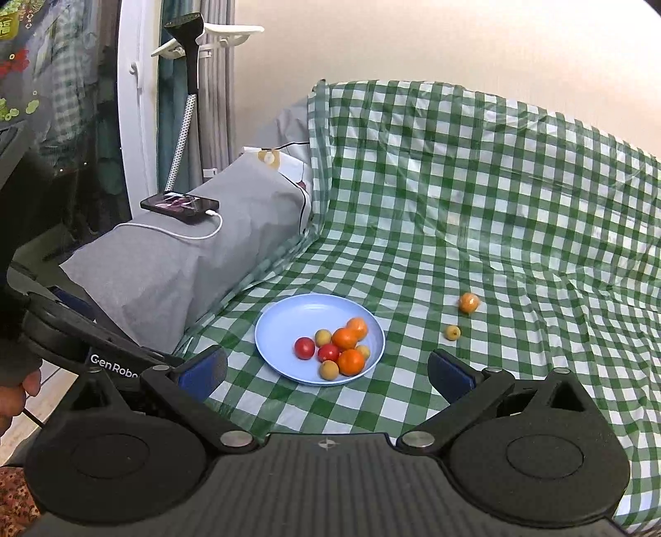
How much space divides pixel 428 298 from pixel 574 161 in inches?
21.66

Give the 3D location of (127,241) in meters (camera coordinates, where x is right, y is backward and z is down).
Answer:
(-0.302, -0.393, -0.053)

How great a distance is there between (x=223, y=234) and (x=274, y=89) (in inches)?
30.26

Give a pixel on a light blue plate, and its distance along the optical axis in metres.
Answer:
(288, 317), 0.508 metres

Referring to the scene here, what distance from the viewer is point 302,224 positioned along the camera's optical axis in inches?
29.45

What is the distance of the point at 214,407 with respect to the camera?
1.201ft

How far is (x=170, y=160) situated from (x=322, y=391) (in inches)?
36.81

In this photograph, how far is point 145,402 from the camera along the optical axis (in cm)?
7.2

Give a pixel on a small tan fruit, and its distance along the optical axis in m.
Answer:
[452,331], 0.487 m

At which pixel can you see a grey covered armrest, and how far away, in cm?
[173, 264], 41.2 cm

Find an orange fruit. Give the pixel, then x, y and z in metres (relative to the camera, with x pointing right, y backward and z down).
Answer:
(469, 302), at (0.268, -0.543, 0.048)

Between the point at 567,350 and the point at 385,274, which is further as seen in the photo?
the point at 385,274

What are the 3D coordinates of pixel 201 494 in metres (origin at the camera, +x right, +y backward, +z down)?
(-0.021, -0.039, 0.036)

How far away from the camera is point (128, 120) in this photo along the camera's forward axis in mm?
879

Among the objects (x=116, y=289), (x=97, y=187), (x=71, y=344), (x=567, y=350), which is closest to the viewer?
(x=71, y=344)

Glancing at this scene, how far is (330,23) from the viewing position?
30.45 inches

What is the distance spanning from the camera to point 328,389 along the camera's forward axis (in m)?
0.40

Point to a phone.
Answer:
[180, 203]

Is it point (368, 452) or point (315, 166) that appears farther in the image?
point (315, 166)

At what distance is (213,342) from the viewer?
44.1cm

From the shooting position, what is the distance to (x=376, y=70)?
31.94 inches

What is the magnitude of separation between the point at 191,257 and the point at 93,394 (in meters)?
0.40
